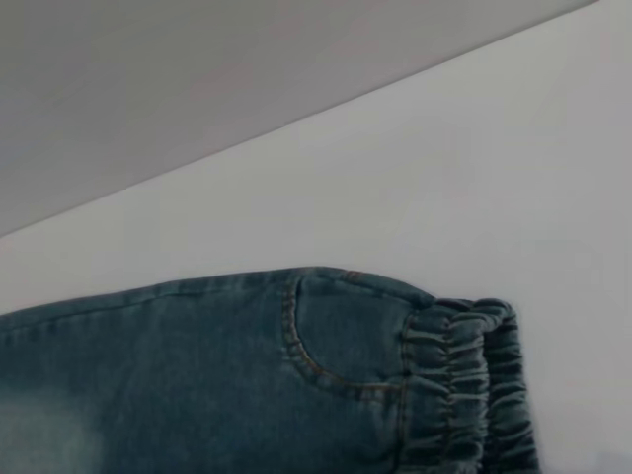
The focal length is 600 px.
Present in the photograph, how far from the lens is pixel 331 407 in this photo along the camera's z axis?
0.319 m

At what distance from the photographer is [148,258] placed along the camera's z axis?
0.465 metres

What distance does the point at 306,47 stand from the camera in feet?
1.329

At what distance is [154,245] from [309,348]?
18.7 cm

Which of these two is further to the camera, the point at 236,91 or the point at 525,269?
the point at 236,91

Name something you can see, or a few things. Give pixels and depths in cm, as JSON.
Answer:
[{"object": "gathered waist", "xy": [464, 386], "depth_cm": 28.2}]

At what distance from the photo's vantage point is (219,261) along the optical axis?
0.427 meters

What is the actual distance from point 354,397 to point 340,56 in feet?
0.762

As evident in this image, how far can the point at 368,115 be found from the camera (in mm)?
437

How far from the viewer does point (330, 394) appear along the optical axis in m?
0.323

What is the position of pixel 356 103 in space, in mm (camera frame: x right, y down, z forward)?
(26, -102, 450)

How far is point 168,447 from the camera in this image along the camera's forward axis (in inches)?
13.98

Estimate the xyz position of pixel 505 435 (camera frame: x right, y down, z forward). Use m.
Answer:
(0.085, 0.092, 0.280)

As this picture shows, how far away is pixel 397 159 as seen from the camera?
1.314ft

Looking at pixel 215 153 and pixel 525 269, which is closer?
pixel 525 269

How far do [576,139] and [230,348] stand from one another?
0.783ft

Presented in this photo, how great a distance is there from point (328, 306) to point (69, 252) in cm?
27.9
